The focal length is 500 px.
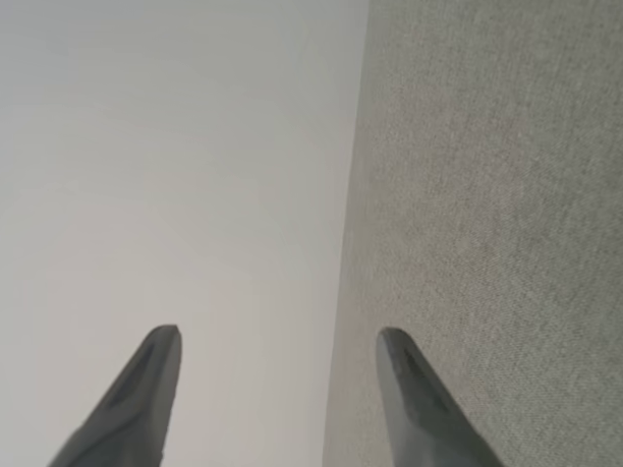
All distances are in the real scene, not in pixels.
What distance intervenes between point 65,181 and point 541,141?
47.9 cm

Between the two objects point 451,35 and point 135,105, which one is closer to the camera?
point 451,35

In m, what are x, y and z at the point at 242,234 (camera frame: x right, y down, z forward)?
(-0.078, 0.002, 0.573)

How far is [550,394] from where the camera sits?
16.2cm

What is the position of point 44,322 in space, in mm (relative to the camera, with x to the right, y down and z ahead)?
(-305, 101, 554)

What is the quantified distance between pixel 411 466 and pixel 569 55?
0.410 ft

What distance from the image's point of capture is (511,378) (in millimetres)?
181

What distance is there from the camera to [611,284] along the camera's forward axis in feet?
0.455

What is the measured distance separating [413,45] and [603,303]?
0.165 metres

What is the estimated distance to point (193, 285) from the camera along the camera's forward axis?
0.580 meters

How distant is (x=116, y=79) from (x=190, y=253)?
7.79 inches

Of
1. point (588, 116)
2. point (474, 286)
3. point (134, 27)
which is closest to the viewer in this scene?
point (588, 116)

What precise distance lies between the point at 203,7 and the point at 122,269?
0.944 feet

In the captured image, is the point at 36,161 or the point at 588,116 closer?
the point at 588,116

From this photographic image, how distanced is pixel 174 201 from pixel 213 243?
64 mm

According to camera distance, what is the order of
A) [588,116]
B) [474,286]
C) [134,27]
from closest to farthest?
[588,116]
[474,286]
[134,27]

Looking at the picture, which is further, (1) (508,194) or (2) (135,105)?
(2) (135,105)

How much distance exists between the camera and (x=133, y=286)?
0.565 metres

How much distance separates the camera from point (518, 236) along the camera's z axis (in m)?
0.175

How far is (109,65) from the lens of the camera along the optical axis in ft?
1.615

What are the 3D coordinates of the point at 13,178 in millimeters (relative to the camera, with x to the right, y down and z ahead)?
(-305, -56, 500)

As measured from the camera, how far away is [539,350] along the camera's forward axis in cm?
16.7

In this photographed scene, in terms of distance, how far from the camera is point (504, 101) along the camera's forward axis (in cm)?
18.3
